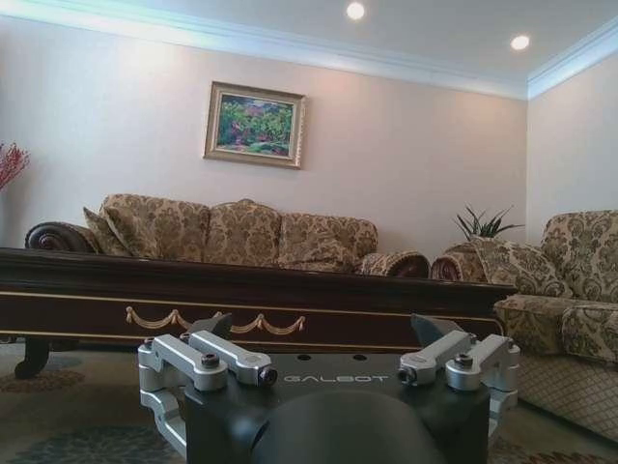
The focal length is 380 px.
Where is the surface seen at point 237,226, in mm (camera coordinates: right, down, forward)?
(-491, -58, 2758)

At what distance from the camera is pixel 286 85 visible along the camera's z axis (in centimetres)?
322.5

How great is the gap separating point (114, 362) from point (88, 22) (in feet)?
8.856

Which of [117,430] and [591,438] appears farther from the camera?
[591,438]

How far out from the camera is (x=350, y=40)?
324.6 cm

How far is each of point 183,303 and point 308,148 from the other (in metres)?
2.448

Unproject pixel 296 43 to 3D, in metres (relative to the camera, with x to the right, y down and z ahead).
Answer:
(-0.066, -1.659, 3.270)

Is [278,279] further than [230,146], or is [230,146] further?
[230,146]

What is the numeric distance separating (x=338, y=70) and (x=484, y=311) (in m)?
2.790

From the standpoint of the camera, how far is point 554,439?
126.9cm

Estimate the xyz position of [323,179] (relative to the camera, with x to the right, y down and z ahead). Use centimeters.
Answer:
(16.5, -46.8, 320.5)

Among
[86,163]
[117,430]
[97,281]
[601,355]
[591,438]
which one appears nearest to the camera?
[97,281]

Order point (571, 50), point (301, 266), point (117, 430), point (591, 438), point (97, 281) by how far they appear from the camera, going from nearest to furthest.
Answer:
point (97, 281) < point (117, 430) < point (591, 438) < point (301, 266) < point (571, 50)

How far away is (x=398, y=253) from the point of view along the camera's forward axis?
2.328 m

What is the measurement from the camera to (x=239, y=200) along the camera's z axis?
10.079ft

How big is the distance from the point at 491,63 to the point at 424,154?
1.049 metres

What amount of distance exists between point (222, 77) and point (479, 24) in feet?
6.857

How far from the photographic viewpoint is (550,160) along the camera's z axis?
3.290 m

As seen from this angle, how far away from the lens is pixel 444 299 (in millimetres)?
1078

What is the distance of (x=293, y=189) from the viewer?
315.2cm

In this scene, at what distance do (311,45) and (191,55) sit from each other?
1024 millimetres

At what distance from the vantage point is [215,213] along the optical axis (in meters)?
2.794

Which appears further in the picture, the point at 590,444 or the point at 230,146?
the point at 230,146
